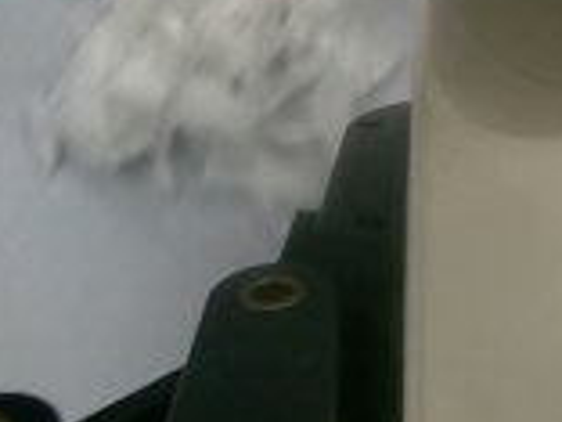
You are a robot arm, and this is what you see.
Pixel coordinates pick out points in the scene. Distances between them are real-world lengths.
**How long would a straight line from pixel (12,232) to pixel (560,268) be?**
About 6.4 in

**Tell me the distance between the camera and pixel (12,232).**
About 8.3 in

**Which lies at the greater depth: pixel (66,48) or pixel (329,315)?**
Pixel (66,48)

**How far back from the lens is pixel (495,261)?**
About 3.1 in

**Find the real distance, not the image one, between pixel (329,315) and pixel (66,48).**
About 7.4 in

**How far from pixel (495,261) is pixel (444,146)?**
About 0.6 in

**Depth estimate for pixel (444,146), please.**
About 3.4 in

